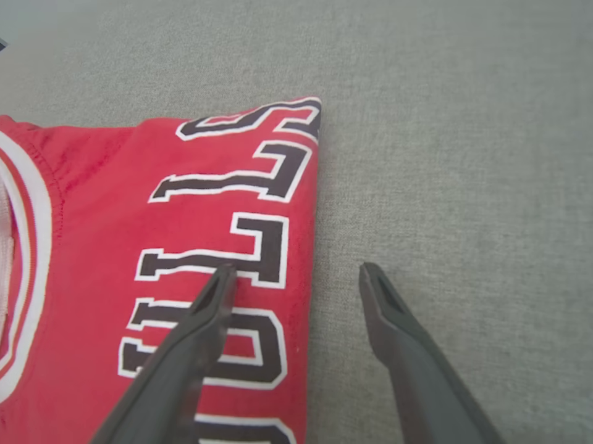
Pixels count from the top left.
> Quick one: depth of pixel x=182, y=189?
That's 121 mm.
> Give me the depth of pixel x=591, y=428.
Approximately 83 mm.
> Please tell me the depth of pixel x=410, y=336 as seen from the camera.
I'd say 73 mm.
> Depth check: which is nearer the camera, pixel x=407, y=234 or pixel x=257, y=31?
The nearer one is pixel x=407, y=234.
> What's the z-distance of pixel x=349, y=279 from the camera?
Pixel x=349, y=279 sits about 118 mm away.
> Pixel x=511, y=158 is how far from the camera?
109 mm from the camera.
